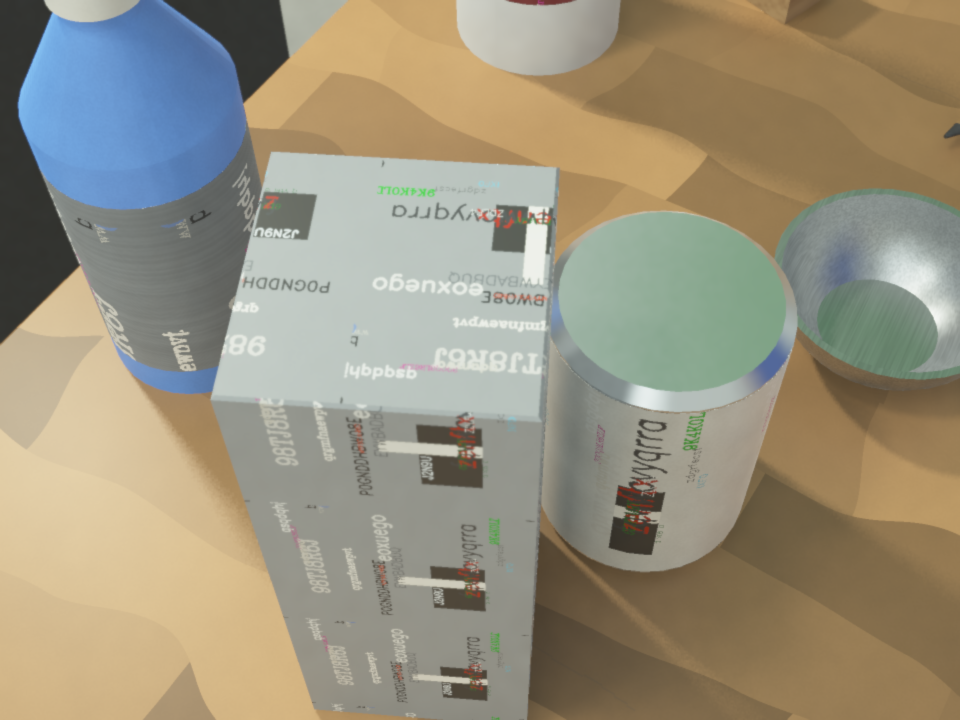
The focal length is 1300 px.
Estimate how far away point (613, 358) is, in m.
0.365
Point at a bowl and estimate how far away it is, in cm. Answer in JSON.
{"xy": [877, 286], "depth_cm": 51.2}
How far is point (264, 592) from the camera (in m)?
0.445
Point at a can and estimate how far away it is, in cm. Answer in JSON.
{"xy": [660, 385], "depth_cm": 35.9}
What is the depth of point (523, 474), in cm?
28.3
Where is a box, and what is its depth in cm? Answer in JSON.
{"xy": [397, 423], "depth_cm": 27.0}
